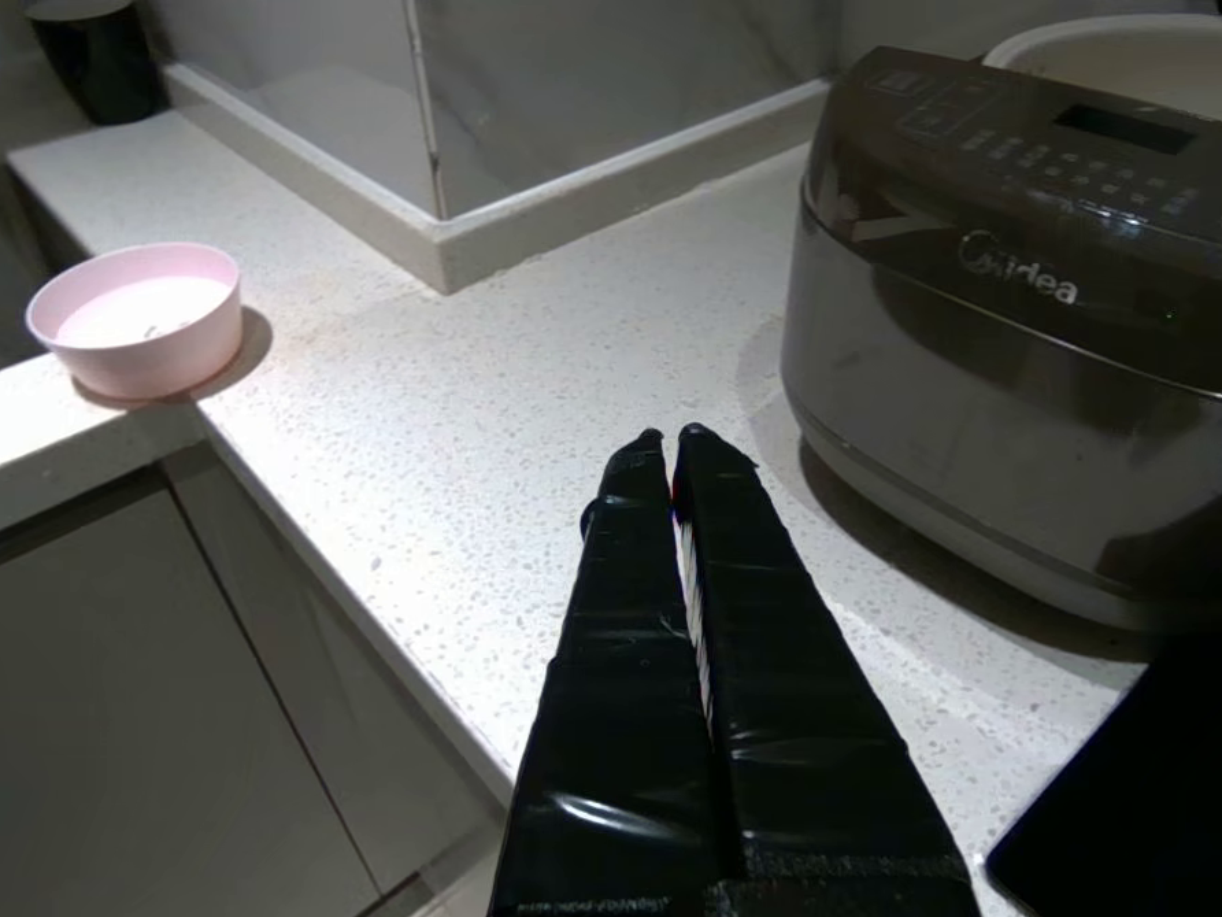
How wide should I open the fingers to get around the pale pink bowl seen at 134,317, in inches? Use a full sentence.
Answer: The pale pink bowl seen at 134,317 is approximately 4.7 inches in width.
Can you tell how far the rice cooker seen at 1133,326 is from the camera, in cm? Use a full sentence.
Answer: Along the camera's viewing axis, the rice cooker seen at 1133,326 is 25.8 centimetres out.
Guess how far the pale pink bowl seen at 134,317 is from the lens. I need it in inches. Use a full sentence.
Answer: Along the camera's viewing axis, the pale pink bowl seen at 134,317 is 21.8 inches out.
